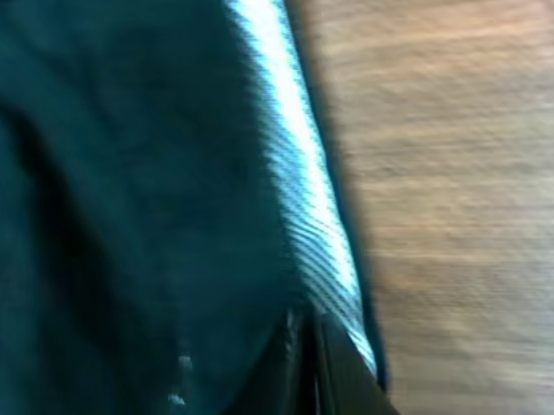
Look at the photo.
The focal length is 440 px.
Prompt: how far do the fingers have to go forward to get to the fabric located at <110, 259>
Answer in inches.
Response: 1.2

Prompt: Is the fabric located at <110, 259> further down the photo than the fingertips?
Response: no

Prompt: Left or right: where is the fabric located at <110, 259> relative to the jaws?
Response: left

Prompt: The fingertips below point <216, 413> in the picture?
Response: no

